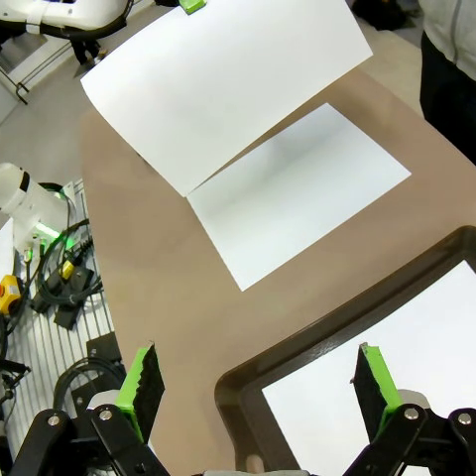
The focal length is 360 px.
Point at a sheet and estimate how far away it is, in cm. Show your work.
Position in the image: (310, 178)
Opposite edges: (214, 243), (368, 138)
Size in the image = sqrt((368 - 214)**2 + (243 - 138)**2) = 186 px
Actual size ~ 29.1 cm
Distance from the camera = focal length * actual size / size in the image = 360 * 29.1 / 186 = 56.3 cm
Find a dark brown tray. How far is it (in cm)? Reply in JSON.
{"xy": [247, 416], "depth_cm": 40.0}
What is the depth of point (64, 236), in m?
0.835
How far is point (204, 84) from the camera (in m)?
0.366
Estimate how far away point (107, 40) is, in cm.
316.8
